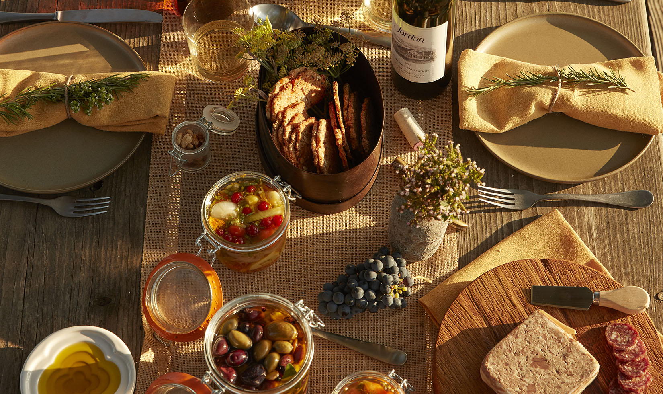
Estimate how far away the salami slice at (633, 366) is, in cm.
111.7
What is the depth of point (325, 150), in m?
1.16
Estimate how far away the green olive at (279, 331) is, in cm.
109.9
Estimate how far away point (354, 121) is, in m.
1.18
